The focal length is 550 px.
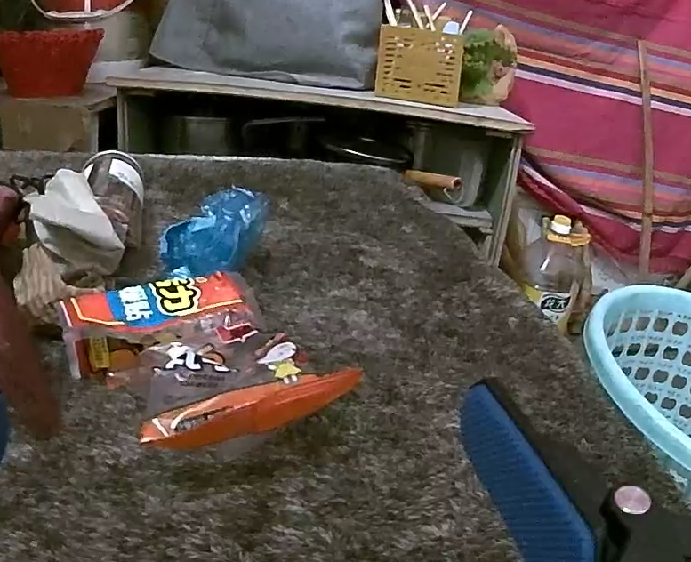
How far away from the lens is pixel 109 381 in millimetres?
251

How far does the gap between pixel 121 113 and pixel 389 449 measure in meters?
0.871

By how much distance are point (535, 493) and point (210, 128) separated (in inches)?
40.72

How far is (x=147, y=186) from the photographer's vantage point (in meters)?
0.518

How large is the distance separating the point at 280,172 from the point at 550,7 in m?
1.009

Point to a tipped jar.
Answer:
(116, 191)

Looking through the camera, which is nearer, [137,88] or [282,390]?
[282,390]

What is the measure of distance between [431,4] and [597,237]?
0.775 metres

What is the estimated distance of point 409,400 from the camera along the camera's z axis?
0.278 metres

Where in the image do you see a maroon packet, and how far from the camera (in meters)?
[5,342], 0.184 meters

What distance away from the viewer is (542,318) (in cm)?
36.4

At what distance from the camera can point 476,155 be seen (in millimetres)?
988

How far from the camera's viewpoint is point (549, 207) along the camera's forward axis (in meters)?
1.413

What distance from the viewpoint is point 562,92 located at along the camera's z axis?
1.297 meters

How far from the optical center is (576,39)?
4.064 ft

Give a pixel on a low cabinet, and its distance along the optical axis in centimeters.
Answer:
(319, 120), 106.8 centimeters

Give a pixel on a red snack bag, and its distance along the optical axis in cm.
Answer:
[168,309], 26.7 cm

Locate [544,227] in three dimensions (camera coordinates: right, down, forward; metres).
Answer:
(0.539, -0.130, 1.401)

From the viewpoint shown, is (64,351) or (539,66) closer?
(64,351)

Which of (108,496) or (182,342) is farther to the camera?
(182,342)

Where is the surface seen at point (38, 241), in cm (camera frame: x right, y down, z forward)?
(-18.0, -2.1, 28.7)

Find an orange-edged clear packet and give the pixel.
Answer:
[248,396]
